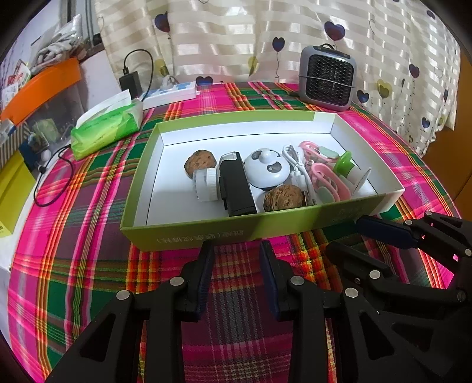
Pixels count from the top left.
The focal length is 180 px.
greater camera distance (the grey heater, the green box)	the grey heater
farther item, the green tissue pack vs the white round cap	the green tissue pack
est. distance the white panda-faced gadget near x=267, y=169 to the grey heater near x=326, y=78	0.28 meters
the brown walnut depth from viewpoint	0.12 meters
